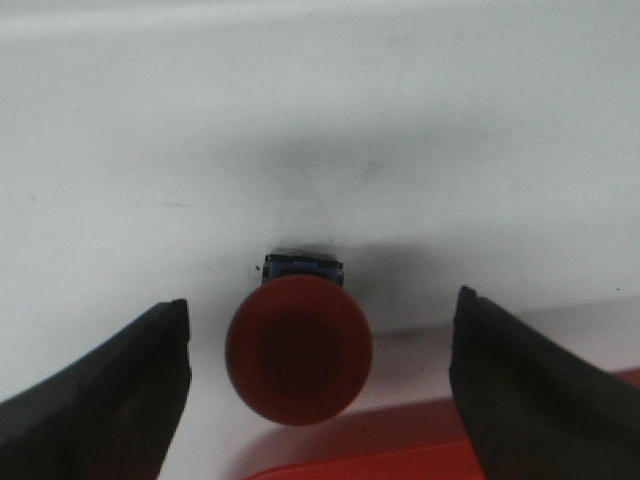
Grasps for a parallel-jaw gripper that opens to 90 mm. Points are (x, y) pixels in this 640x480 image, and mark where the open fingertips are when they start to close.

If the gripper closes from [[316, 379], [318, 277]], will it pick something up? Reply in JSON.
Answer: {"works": false, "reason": "too_narrow"}

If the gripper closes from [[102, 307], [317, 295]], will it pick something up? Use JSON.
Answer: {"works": false, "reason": "finger_hits_object"}

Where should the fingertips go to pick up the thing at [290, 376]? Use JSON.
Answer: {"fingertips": [[201, 336], [392, 319]]}

